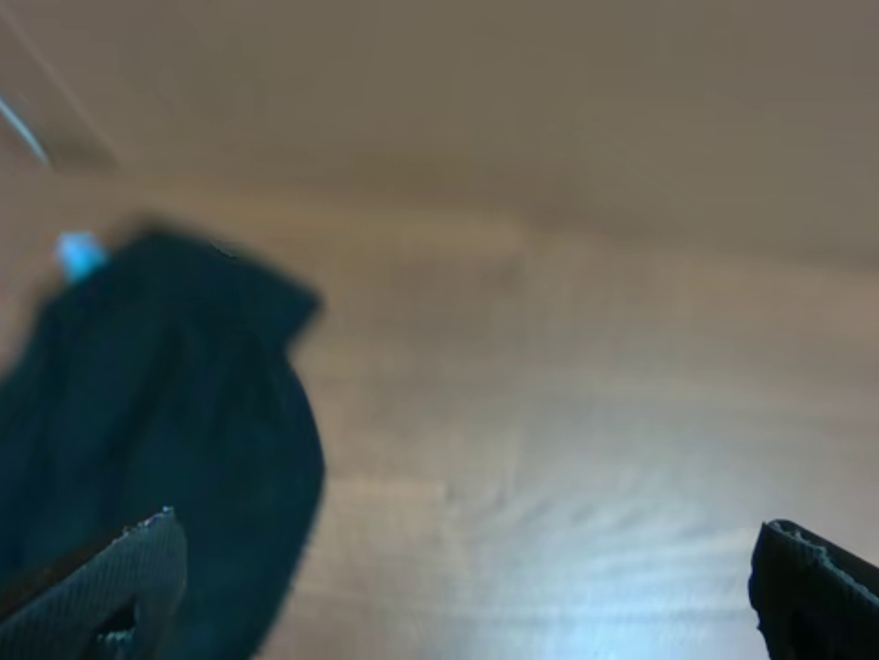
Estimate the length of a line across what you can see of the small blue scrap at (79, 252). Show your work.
Physical span ≈ 3.7 cm
Opposite edges: (59, 263), (100, 242)
Span in pixels = √((100 - 59)² + (263 - 242)²) = 46 px
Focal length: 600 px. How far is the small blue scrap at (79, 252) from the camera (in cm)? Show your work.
Depth = focal length · physical span / span in pixels = 600 · 3.7 / 46 = 48.3 cm
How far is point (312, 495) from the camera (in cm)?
39.9
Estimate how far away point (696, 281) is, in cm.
49.9
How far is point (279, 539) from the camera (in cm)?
38.3
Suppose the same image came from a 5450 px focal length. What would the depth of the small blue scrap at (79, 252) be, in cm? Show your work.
Depth = focal length · physical span / span in pixels = 5450 · 3.7 / 46 = 438.4 cm
